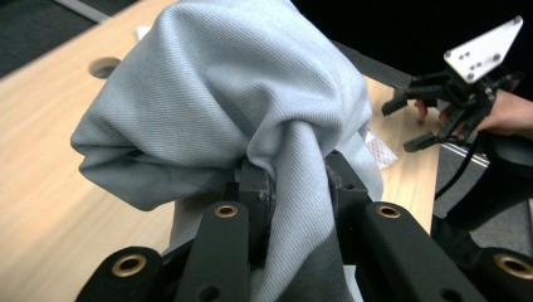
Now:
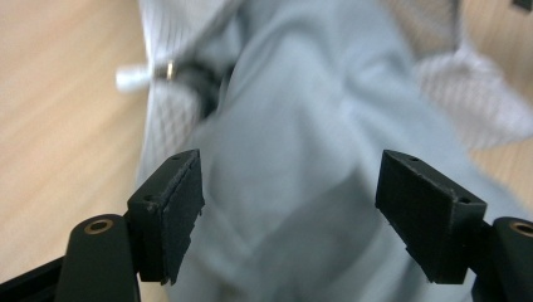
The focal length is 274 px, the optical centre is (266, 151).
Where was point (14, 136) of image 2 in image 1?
[113, 209]
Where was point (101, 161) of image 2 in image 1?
[163, 219]
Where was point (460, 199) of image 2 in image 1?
on the gripper
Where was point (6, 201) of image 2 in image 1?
[115, 246]
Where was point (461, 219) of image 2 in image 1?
on the gripper
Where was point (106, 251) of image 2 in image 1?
on the gripper
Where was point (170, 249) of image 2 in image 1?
on the gripper
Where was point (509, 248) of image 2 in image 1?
on the gripper
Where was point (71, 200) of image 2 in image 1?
[150, 242]
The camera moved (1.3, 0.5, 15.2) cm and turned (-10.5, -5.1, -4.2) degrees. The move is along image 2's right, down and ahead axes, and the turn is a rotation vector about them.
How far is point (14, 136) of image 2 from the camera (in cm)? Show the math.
In image 1: (113, 209)
Lens distortion: small
Corrected for the turn = (113, 209) rotated by (10.5, 5.1, 4.2) degrees = (144, 147)
Disparity in x = 144 - 14 = 130 px
Pixels from centre = 144 - 266 = -122 px
Depth = (focal length · move right - pixels from centre · move ahead) / disparity = (274 · 1.3 - (-122) · 15.2) / 130 = (356.2 - (-1854.4)) / 130 = 2210.6 / 130 = 17.0 cm
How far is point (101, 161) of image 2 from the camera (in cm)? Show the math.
In image 1: (163, 219)
Lens distortion: small
Corrected for the turn = (163, 219) rotated by (10.5, 5.1, 4.2) degrees = (190, 160)
Disparity in x = 190 - 101 = 89 px
Pixels from centre = 190 - 266 = -76 px
Depth = (focal length · move right - pixels from centre · move ahead) / disparity = (274 · 1.3 - (-76) · 15.2) / 89 = (356.2 - (-1155.2)) / 89 = 1511.4 / 89 = 17.0 cm
